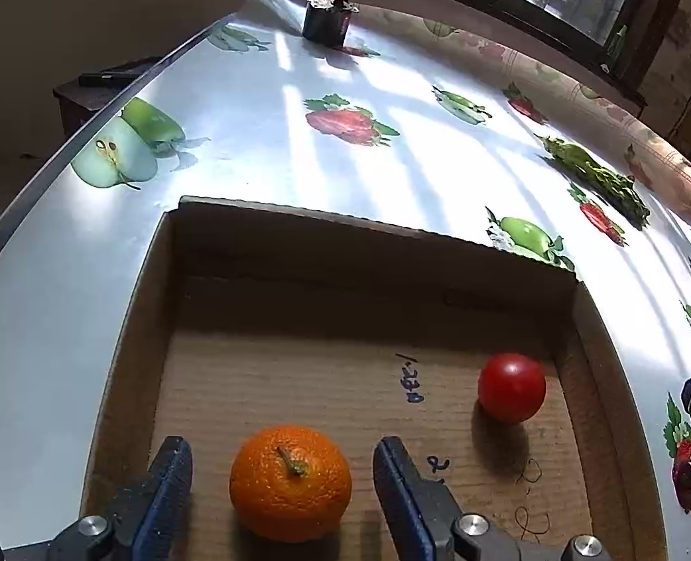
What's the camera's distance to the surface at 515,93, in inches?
Looks like 21.4 inches.

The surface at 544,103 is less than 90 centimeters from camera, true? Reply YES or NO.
YES

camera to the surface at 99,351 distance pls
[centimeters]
Its depth is about 13.4 centimeters.

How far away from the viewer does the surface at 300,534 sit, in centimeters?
I'd say 9.4 centimeters.

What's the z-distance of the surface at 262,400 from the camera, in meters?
Maybe 0.139 meters.

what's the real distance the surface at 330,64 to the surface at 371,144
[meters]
Estimated: 0.186 meters.

